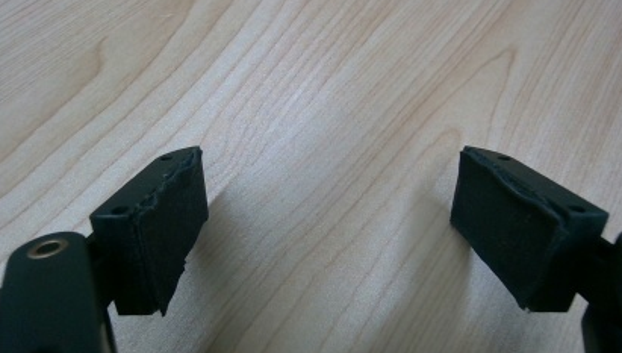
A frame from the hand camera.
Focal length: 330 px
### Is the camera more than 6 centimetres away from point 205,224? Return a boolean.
True

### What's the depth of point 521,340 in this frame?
9 centimetres.

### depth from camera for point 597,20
14 centimetres.

